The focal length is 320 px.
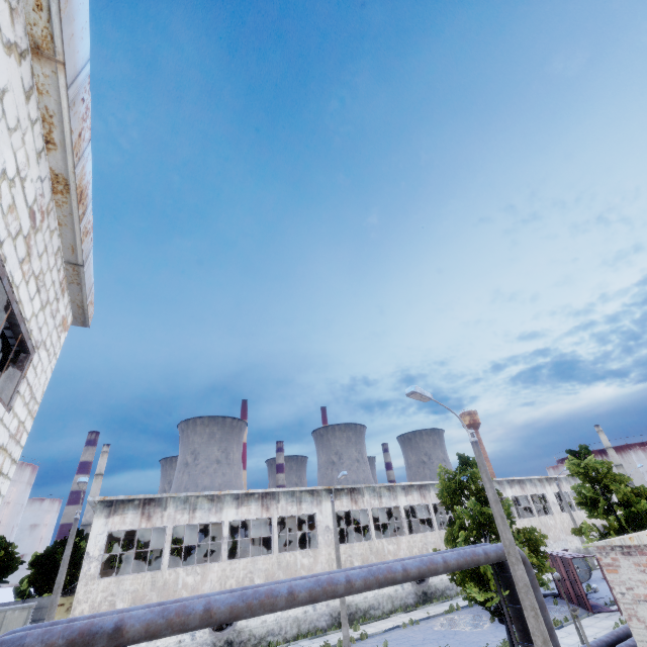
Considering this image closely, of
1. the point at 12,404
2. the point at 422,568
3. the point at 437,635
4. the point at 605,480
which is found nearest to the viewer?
the point at 12,404

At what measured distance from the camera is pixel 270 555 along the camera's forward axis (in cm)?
2581

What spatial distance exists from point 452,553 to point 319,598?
567 cm

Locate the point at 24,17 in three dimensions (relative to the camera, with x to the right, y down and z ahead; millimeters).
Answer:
(-2931, -3000, 3174)

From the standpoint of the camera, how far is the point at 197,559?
37.9 meters

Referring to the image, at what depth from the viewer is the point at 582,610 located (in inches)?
912

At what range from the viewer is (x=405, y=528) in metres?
32.5

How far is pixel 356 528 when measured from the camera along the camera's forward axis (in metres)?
54.2

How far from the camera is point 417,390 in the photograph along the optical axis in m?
10.7

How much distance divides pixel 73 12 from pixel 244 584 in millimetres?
30852

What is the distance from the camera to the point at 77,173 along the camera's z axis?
4574 mm

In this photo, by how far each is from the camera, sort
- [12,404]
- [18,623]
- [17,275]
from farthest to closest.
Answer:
[18,623] > [12,404] > [17,275]

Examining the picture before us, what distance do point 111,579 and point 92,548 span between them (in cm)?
235

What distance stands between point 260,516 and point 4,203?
2919 cm

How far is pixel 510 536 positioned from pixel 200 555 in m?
49.4

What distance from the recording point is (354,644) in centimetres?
2169

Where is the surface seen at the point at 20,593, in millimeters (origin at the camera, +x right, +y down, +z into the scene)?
(-34981, 31243, 37375)

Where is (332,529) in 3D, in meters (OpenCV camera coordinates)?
(0.77, 18.50, 29.09)

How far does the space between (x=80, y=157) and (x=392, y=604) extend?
121 feet

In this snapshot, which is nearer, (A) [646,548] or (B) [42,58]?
(B) [42,58]

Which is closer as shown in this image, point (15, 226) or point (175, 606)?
point (15, 226)

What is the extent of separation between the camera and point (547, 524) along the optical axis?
42.2 meters
